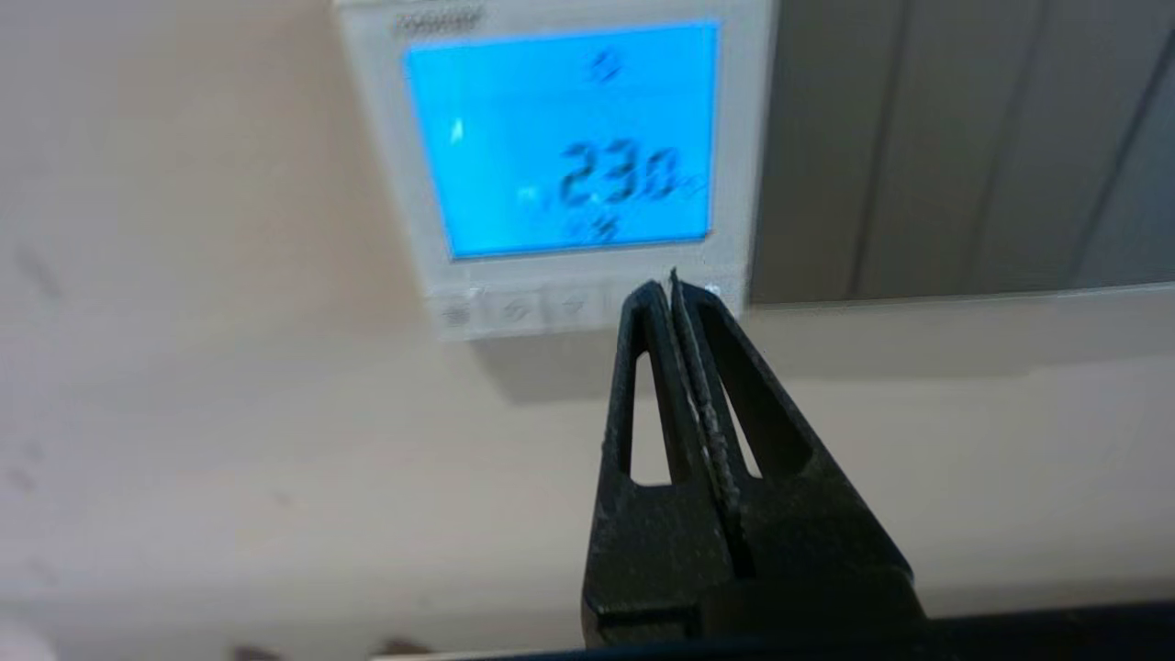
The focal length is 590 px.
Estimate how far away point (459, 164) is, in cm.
13.3
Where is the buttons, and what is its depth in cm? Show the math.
Position in the image: (514, 310)
Edges: (487, 313), (541, 310)
Apparent span = √((541 − 487)² + (313 − 310)²) = 54 px
Actual span ≈ 1.4 cm
Depth = focal length × actual span ÷ apparent span = 590 × 1.4 ÷ 54 = 15.3 cm
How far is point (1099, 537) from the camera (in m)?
0.25
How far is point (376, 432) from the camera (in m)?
0.21
